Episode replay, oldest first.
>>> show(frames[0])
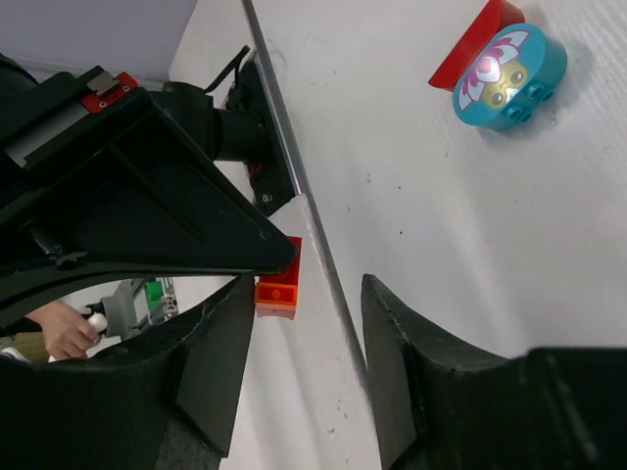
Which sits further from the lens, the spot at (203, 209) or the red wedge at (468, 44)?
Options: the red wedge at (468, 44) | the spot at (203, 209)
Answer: the red wedge at (468, 44)
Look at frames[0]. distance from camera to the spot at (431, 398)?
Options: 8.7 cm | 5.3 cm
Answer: 5.3 cm
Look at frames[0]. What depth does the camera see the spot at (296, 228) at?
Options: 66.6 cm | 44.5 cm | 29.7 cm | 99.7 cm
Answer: 44.5 cm
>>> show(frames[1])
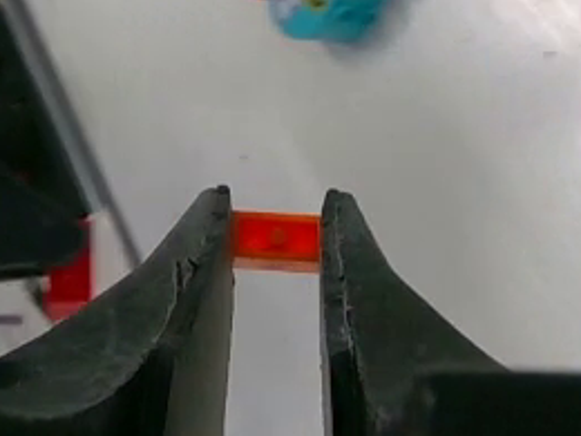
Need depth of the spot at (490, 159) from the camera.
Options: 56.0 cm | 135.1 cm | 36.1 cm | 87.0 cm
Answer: 36.1 cm
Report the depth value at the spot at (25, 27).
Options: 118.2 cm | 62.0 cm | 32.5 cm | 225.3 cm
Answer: 62.0 cm
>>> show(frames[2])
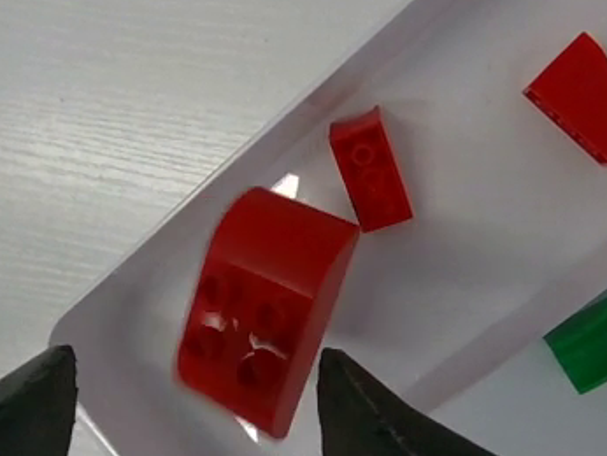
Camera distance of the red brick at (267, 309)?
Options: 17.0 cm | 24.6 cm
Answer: 17.0 cm
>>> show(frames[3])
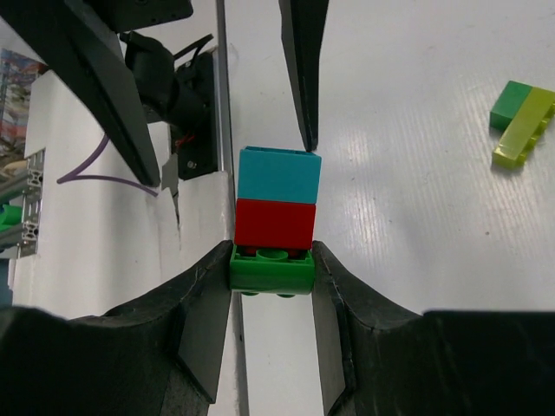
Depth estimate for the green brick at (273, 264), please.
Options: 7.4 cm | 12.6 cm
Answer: 12.6 cm
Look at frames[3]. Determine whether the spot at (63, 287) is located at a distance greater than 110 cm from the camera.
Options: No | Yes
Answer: No
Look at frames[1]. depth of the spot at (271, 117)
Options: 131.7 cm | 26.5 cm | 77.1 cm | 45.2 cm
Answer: 45.2 cm
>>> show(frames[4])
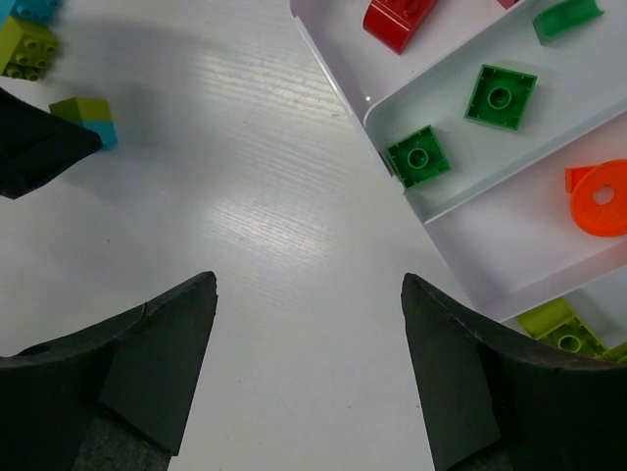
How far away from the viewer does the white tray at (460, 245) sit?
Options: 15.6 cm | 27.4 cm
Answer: 27.4 cm
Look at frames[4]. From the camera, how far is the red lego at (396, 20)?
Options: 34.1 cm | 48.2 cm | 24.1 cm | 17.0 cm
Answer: 24.1 cm
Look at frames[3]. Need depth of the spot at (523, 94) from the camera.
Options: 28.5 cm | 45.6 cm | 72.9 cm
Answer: 28.5 cm
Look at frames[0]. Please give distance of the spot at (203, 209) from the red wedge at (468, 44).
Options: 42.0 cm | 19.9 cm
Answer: 19.9 cm
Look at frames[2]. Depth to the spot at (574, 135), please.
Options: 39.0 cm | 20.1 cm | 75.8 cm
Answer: 20.1 cm
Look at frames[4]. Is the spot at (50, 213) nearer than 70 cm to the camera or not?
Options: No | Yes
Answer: Yes
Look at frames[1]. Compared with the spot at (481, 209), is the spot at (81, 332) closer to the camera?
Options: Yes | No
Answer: Yes
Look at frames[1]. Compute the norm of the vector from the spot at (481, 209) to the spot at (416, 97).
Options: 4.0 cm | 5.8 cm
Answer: 5.8 cm
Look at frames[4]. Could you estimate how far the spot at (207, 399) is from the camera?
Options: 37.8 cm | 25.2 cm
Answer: 37.8 cm
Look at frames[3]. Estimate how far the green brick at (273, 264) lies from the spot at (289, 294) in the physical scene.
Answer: 1.4 cm
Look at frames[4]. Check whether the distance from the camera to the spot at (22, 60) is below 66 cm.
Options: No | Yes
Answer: Yes
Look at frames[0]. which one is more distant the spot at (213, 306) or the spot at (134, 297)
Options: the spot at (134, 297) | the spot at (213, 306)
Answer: the spot at (134, 297)
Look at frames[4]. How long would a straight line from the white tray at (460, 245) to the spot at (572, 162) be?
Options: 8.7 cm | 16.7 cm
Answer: 8.7 cm
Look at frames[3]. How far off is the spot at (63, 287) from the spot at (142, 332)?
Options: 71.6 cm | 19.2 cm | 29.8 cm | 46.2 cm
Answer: 71.6 cm
